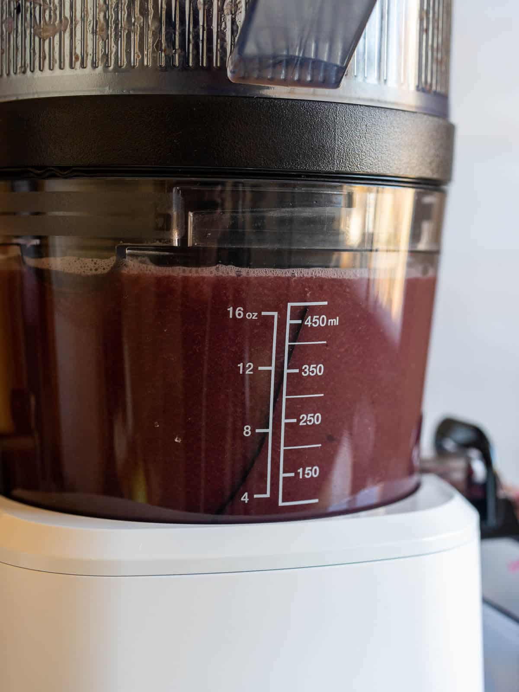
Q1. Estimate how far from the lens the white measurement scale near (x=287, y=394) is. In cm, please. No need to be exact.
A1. 31 cm

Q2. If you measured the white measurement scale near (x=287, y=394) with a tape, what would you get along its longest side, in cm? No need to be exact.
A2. 6 cm

